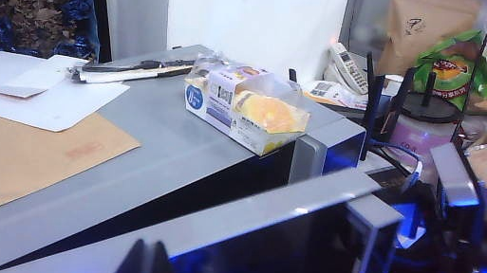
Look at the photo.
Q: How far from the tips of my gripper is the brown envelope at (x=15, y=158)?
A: ~34.4 cm
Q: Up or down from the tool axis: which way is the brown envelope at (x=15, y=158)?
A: down
